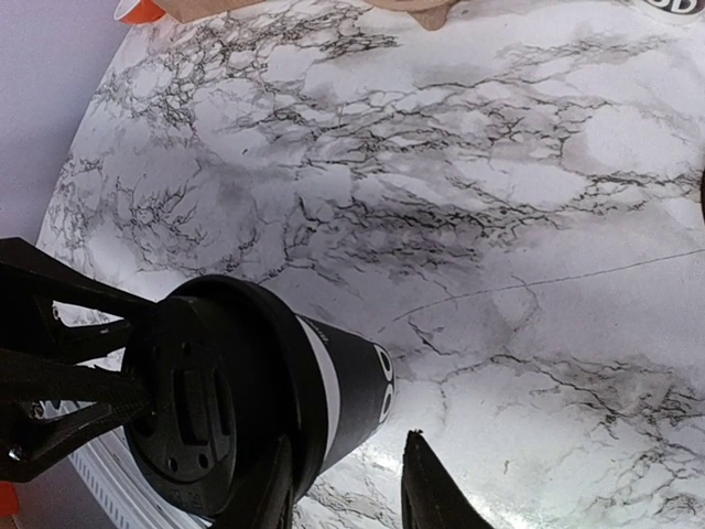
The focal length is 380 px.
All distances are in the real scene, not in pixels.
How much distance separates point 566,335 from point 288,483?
149mm

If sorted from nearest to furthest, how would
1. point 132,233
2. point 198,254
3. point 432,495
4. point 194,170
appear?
point 432,495 → point 198,254 → point 194,170 → point 132,233

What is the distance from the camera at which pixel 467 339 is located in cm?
18.7

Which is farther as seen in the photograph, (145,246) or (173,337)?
(145,246)

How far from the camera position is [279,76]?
0.957ft

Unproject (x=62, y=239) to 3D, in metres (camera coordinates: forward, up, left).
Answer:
(0.439, 0.031, 0.400)

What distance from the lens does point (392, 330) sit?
20.6cm

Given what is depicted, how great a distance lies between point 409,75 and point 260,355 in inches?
8.39

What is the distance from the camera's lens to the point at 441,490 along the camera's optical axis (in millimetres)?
66

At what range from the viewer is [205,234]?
290mm

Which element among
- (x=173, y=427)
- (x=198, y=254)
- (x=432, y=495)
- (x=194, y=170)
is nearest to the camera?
(x=432, y=495)

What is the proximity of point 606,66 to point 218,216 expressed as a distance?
0.295 m

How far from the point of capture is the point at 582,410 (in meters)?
0.152

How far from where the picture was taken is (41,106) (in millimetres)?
465

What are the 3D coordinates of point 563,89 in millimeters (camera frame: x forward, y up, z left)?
(185, 102, -131)

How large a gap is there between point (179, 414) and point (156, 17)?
59.0 cm

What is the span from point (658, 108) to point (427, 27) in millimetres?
163

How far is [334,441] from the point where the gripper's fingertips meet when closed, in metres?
0.019

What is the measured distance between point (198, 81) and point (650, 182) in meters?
0.398

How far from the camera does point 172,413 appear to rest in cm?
10.5

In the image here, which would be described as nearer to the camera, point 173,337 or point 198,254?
point 173,337

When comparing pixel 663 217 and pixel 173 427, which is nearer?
pixel 173 427

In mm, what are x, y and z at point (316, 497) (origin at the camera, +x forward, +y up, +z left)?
(203, -145, 16)

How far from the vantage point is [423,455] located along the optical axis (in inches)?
3.15

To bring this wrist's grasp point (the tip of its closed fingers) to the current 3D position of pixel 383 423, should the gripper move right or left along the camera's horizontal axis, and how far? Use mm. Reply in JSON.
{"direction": "right", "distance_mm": 21}

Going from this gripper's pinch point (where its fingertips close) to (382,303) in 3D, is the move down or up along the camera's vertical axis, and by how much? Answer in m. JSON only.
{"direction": "up", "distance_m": 0.028}

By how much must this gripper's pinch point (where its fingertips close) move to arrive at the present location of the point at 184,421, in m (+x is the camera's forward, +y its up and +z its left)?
(0.010, 0.003, 0.050)
